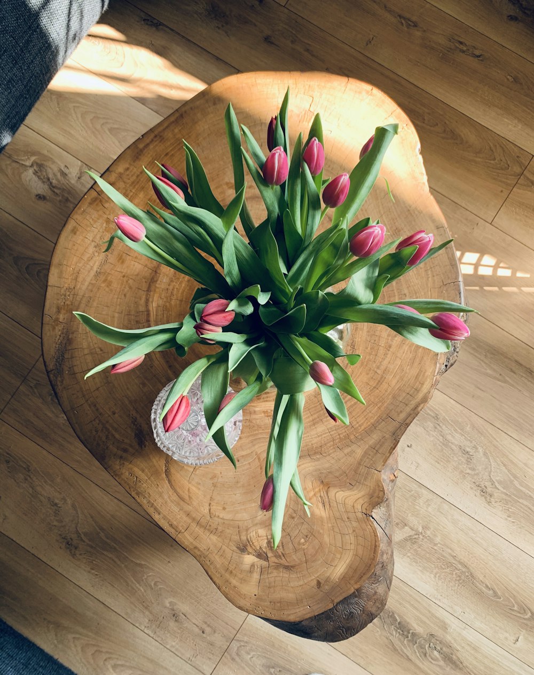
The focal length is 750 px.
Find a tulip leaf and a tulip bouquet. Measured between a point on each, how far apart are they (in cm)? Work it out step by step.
Tulip leaf: pixel (286, 460), depth ≈ 84.2 cm
Tulip bouquet: pixel (274, 288), depth ≈ 87.7 cm
Difference across the image ≈ 19.5 cm
Depth difference = 87.7 − 84.2 = 3.5 cm
Straight-line distance = √(difference across the image² + depth difference²) = √(19.5² + 3.5²) = 19.8 cm
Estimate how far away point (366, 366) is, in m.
1.144
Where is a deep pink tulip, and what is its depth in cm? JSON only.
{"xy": [276, 167], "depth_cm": 80.7}
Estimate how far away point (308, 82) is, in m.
1.162
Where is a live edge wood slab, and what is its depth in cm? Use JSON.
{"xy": [334, 457], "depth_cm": 112.8}
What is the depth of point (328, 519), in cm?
111.5
